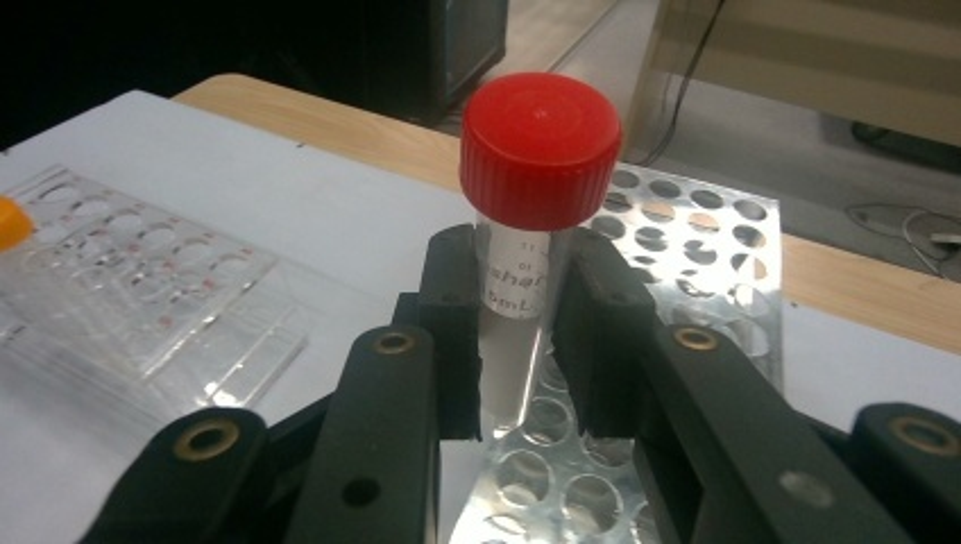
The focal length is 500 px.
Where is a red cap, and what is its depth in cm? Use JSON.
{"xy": [542, 123], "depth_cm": 5.7}
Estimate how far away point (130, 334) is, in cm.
20.5
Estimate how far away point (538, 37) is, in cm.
237.2
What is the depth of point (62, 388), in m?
0.262
